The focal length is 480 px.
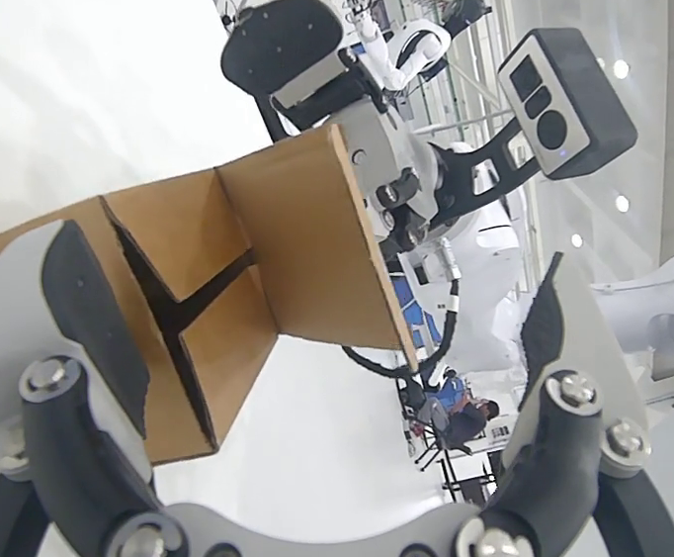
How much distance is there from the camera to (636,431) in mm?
84

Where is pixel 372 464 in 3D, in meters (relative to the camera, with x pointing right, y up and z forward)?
(0.260, -1.367, 3.609)

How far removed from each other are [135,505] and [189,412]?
0.09 metres

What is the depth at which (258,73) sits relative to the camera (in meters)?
0.22

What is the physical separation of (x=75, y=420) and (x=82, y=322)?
2.2cm

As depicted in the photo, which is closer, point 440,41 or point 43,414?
point 43,414

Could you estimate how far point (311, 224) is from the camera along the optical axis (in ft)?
0.60

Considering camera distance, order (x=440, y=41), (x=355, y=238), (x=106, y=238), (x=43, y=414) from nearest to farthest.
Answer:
1. (x=43, y=414)
2. (x=106, y=238)
3. (x=355, y=238)
4. (x=440, y=41)

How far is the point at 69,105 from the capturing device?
24.6 centimetres

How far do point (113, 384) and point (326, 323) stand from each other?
0.12m

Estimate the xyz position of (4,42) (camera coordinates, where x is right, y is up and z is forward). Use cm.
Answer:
(-15.9, 11.2, 20.6)

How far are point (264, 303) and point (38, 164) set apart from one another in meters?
0.13

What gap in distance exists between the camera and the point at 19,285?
0.255 feet

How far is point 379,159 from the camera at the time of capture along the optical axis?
0.23 m

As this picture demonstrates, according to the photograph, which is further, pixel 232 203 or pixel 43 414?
pixel 232 203

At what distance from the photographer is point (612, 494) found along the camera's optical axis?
0.08 metres

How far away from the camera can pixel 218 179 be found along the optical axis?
20.1 cm

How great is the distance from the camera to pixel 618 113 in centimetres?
20.2

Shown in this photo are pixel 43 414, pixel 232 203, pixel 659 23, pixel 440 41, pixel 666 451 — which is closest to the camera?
pixel 43 414

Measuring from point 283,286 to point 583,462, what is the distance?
0.15 m

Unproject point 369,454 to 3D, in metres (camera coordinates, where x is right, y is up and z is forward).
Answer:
(0.237, -1.288, 3.587)

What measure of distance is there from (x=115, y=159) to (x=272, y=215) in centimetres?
14.8

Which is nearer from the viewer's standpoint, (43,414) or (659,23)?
(43,414)
